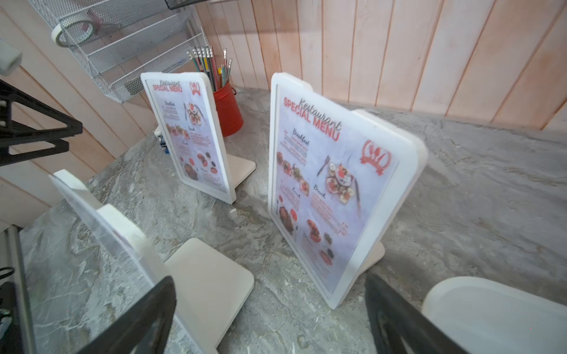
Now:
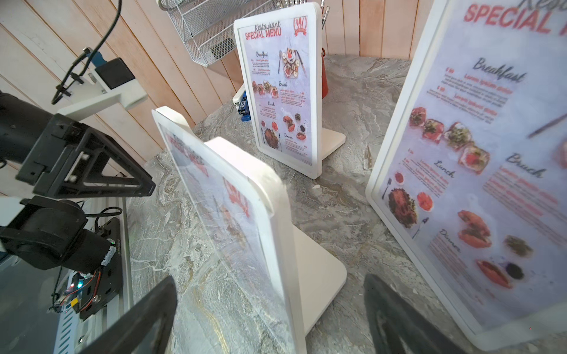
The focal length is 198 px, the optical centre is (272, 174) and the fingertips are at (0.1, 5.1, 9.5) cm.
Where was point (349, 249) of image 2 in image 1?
[257, 259]
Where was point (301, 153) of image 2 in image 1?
[217, 184]
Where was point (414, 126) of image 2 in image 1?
[279, 164]
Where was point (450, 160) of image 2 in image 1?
[297, 187]
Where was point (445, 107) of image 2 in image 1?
[288, 154]
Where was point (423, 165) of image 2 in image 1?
[288, 190]
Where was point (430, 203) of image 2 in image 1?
[296, 216]
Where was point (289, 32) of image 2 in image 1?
[188, 91]
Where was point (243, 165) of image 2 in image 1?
[121, 227]
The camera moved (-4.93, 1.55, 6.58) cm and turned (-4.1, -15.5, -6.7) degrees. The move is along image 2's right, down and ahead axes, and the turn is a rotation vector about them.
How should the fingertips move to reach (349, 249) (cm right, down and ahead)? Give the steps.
Same point in image 1: (257, 259)
Lens distortion: small
Without the rotation = (257, 259) rotated by (4.1, 15.5, 6.7) degrees = (302, 244)
Parallax in x = 302 − 349 = -47 px
Pixels from centre = 302 − 272 = 30 px
Depth = (focal length × move right − pixels from centre × move ahead) ÷ parallax = (198 × (-4.93) − 30 × 6.58) ÷ (-47) = (-976.14 − 197.4) ÷ (-47) = -1173.54 ÷ (-47) = 25.0 cm
Right of the camera ≈ 9.7 cm
Down from the camera ≈ 8.8 cm
Offset = (right, down, depth) − fingertips = (9.7, 8.8, 25.0) − (0.1, 5.1, 9.5) = (9.6, 3.7, 15.5) cm
Would closing now pinch that exact spot? no
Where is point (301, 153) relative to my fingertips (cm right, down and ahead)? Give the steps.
Same point in image 1: (217, 184)
Lens distortion: small
Without the rotation = (217, 184) rotated by (4.1, 15.5, 6.7) degrees = (272, 166)
Parallax in x = 272 − 301 = -29 px
Pixels from centre = 272 − 272 = 0 px
Depth = (focal length × move right − pixels from centre × move ahead) ÷ parallax = (198 × (-4.93) − 0 × 6.58) ÷ (-29) = (-976.14 − 0) ÷ (-29) = -976.14 ÷ (-29) = 33.7 cm
Right of the camera ≈ 5.1 cm
Down from the camera ≈ -3.3 cm
Offset = (right, down, depth) − fingertips = (5.1, -3.3, 33.7) − (0.1, 5.1, 9.5) = (5.0, -8.4, 24.2) cm
Would closing now pinch that exact spot? no
